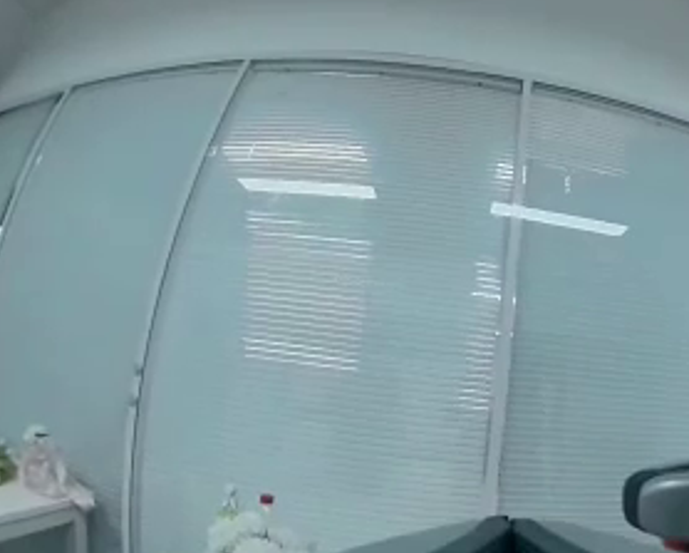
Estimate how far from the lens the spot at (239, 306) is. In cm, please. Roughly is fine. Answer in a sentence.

The depth of the spot at (239, 306) is 122 cm.

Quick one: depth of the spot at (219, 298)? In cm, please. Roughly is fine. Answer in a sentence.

In this image, the depth of the spot at (219, 298) is roughly 125 cm.

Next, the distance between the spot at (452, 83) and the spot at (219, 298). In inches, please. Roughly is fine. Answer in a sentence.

The vector from the spot at (452, 83) to the spot at (219, 298) has a length of 43 in.

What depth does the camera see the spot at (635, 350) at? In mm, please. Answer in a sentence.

From where the picture was taken, the spot at (635, 350) is about 840 mm away.

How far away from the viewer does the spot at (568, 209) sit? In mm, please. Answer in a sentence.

The depth of the spot at (568, 209) is 1042 mm.

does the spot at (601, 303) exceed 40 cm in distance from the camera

Yes

